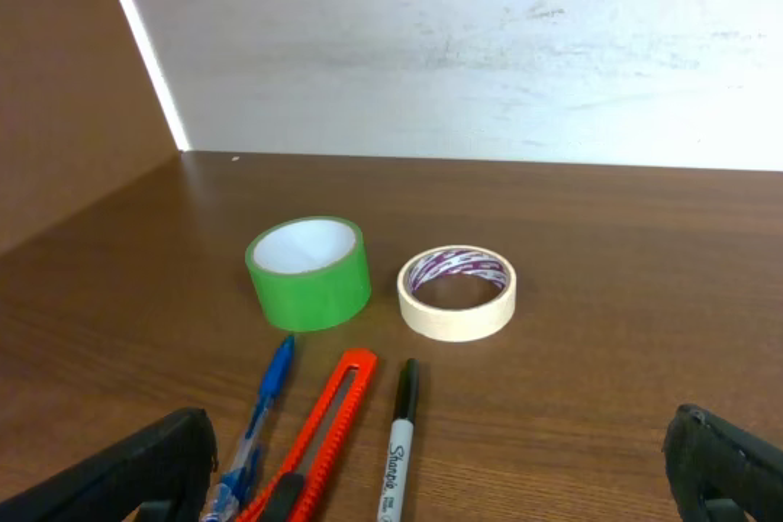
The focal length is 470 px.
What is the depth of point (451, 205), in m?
0.511
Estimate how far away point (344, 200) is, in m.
0.537
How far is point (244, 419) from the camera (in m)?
0.286
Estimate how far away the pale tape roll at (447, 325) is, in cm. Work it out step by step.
Actual size ≈ 8.4 cm
Edges: (399, 293), (515, 293)
Size in pixels = 515 − 399 = 116 px
Depth = focal length × actual size / size in pixels = 470 × 8.4 / 116 = 34.0 cm
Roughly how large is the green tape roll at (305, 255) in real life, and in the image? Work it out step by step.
Actual size ≈ 8.3 cm
Edges: (255, 288), (366, 260)
Size in pixels = √((366 − 255)² + (288 − 260)²) = 114 px
